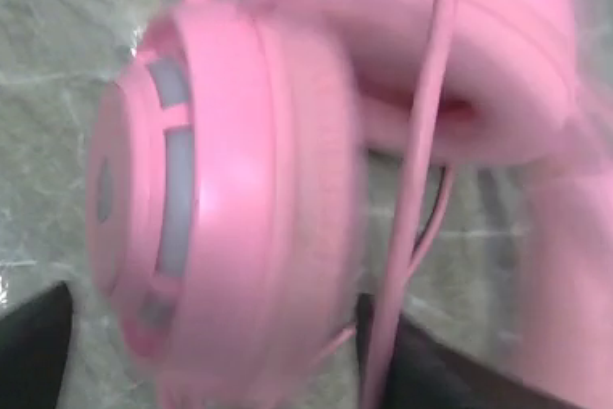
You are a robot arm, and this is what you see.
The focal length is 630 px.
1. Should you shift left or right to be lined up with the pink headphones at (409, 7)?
Confirmed: right.
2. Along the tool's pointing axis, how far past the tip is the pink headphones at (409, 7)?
About 2.7 inches, forward only.
